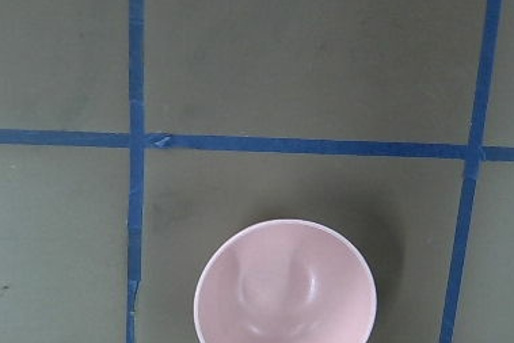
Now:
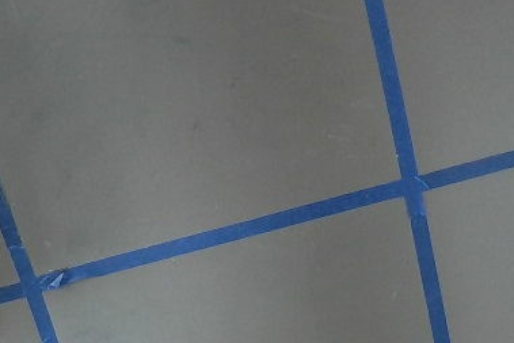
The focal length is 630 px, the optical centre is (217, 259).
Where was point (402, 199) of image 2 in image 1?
[462, 161]
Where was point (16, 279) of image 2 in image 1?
[127, 130]
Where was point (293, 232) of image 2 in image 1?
[369, 162]
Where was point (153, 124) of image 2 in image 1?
[289, 34]
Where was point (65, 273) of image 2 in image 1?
[171, 137]
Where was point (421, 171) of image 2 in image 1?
[484, 143]
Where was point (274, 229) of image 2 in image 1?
[355, 154]
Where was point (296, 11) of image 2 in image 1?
out of view
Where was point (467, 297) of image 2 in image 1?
[484, 258]
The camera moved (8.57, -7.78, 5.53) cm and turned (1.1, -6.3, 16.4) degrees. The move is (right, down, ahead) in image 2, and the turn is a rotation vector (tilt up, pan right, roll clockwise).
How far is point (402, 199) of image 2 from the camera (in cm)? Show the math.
In image 1: (462, 161)
Lens distortion: small
Corrected for the turn = (462, 161) rotated by (-1.1, 6.3, -16.4) degrees = (505, 91)
Disparity in y = 91 - 199 = -108 px
Pixels from centre = 91 - 259 = -168 px
Depth = (focal length · move down - pixels from centre · move ahead) / disparity = (630 · (-7.78) - (-168) · 5.53) / (-108) = (-4901.4 - (-929.04)) / (-108) = -3972.36 / (-108) = 36.8 cm
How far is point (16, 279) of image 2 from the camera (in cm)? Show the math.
In image 1: (127, 130)
Lens distortion: small
Corrected for the turn = (127, 130) rotated by (-1.1, 6.3, -16.4) degrees = (166, 164)
Disparity in x = 166 - 16 = 150 px
Pixels from centre = 166 - 217 = -51 px
Depth = (focal length · move right - pixels from centre · move ahead) / disparity = (630 · 8.57 - (-51) · 5.53) / 150 = (5399.1 - (-282.03)) / 150 = 5681.13 / 150 = 37.9 cm
